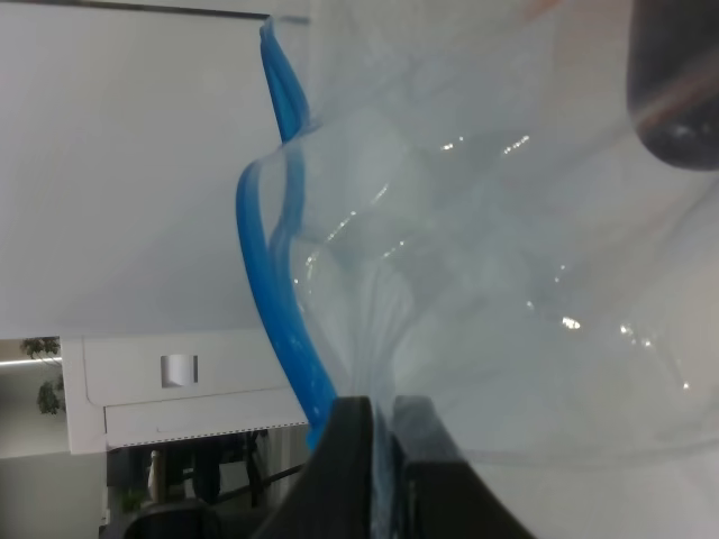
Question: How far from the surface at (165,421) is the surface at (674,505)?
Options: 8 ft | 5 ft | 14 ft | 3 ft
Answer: 5 ft

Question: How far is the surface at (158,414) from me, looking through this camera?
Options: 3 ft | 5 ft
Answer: 5 ft

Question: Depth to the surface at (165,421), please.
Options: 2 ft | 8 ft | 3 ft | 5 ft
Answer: 5 ft

